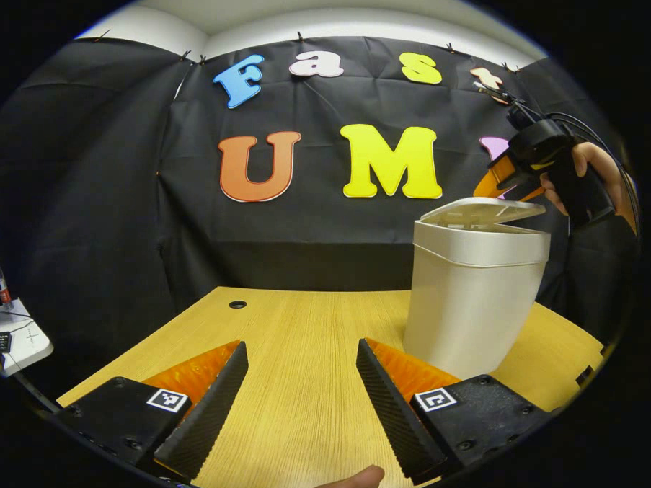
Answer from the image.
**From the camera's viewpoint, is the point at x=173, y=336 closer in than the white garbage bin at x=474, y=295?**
No

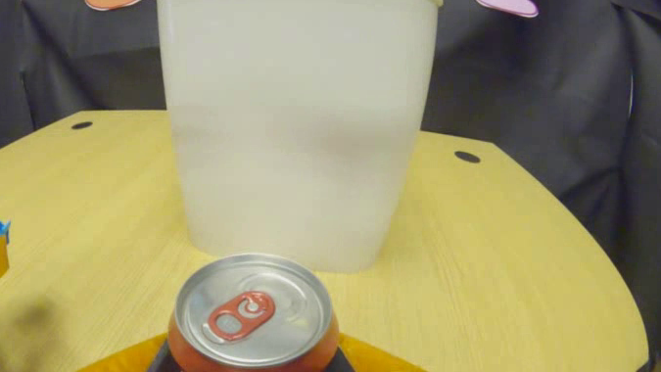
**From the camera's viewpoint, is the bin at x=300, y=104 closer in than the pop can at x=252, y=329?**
No

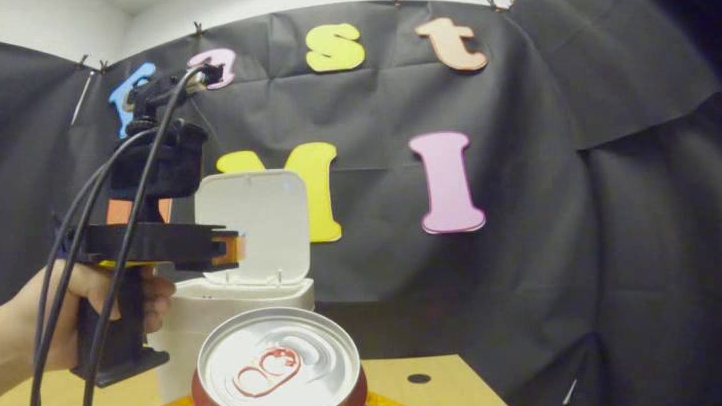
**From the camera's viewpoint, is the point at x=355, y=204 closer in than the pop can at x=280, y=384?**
No

